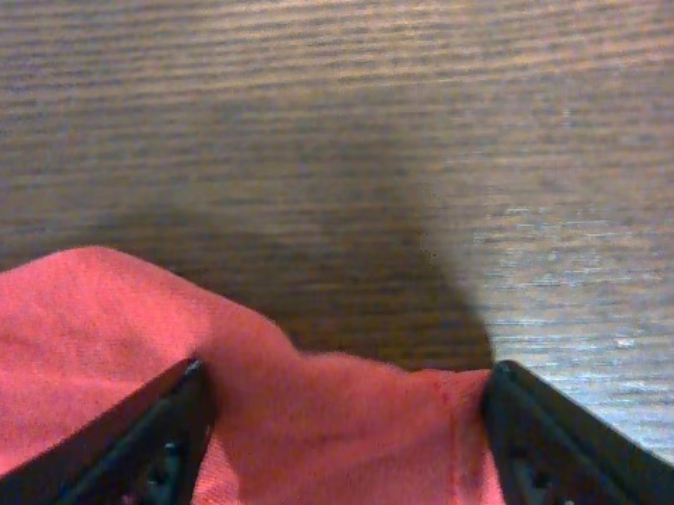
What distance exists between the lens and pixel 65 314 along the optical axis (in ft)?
0.324

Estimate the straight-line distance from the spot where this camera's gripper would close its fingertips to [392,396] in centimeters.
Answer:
1.1

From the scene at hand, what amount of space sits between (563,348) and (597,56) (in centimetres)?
6.3

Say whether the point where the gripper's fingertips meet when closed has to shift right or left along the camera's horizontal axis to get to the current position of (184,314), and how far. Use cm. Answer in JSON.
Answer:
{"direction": "left", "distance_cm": 3.4}

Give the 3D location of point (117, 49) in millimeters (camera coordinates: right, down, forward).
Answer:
(-49, -45, 101)

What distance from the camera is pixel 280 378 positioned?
9.6 centimetres

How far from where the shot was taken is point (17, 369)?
100 millimetres

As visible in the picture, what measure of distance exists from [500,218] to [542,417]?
42 mm

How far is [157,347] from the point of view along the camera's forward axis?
0.098m

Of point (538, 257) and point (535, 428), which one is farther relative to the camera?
point (538, 257)

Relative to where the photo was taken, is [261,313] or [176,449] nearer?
[176,449]

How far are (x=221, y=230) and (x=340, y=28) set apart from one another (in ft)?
0.168

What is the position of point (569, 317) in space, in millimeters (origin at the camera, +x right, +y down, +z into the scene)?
(50, 14, 96)

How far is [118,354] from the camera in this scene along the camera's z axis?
9.9 cm

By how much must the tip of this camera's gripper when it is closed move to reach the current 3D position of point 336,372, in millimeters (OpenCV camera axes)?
(-2, -9, 1)

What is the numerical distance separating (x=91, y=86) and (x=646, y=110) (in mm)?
121

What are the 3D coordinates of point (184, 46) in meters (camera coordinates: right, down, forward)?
(-0.033, -0.045, 0.100)

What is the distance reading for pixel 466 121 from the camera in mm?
97

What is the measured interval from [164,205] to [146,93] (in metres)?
0.025

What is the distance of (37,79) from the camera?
0.102m

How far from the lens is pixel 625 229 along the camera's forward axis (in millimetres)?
96

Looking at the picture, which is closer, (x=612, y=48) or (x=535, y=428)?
(x=535, y=428)

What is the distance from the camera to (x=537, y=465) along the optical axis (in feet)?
0.233

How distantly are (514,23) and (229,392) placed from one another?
100 millimetres
